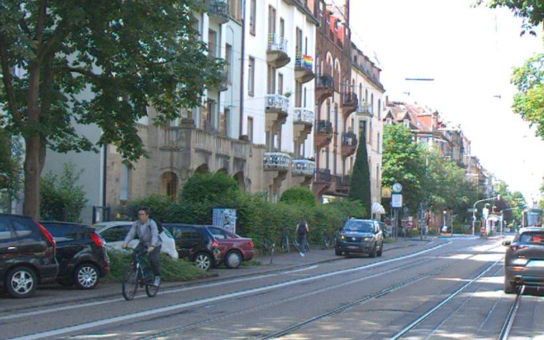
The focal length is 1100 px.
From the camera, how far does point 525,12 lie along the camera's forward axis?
30.9 m

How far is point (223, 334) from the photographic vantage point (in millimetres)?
14649

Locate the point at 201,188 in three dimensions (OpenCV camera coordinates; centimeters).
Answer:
(-285, 71, 4564)

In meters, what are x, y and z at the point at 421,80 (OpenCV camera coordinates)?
(8.38, -4.82, 61.77)

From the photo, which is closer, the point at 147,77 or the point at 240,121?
the point at 147,77

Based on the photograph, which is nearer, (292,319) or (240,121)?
(292,319)

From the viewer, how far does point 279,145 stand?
75.3 metres

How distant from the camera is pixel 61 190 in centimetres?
4541

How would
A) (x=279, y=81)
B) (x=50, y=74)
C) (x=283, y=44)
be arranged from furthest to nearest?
(x=279, y=81) > (x=283, y=44) > (x=50, y=74)

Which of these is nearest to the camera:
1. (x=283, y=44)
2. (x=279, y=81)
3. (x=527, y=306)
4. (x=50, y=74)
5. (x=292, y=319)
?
(x=292, y=319)

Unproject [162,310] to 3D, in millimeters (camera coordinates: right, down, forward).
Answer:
(-1887, 2316, 19115)

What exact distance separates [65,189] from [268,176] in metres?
25.2

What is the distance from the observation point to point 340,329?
1560 centimetres

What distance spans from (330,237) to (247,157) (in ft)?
20.2

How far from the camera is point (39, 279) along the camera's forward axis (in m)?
22.1

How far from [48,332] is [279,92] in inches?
2390

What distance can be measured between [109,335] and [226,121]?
159 ft

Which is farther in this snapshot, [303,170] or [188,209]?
[303,170]

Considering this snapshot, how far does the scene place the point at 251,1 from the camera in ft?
225

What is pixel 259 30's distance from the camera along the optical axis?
69.1 m

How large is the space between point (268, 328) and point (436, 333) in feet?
7.96

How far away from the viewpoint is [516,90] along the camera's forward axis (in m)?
70.7

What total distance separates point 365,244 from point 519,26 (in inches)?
834
